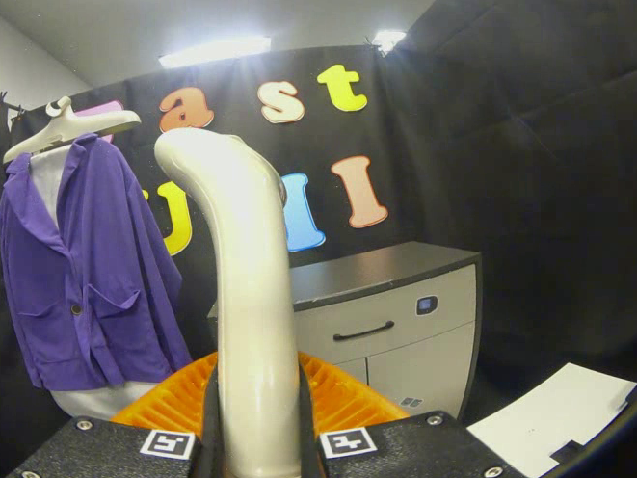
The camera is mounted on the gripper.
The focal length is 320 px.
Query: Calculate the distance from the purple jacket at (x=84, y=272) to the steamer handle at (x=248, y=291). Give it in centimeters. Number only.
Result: 50.5
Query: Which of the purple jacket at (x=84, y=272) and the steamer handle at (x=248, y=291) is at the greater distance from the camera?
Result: purple jacket
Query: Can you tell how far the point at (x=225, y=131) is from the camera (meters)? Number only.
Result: 1.111
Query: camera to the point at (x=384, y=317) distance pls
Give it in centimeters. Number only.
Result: 52.6
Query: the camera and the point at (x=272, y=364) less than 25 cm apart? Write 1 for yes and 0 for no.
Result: 1
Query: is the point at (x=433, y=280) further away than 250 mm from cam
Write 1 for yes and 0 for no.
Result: 1
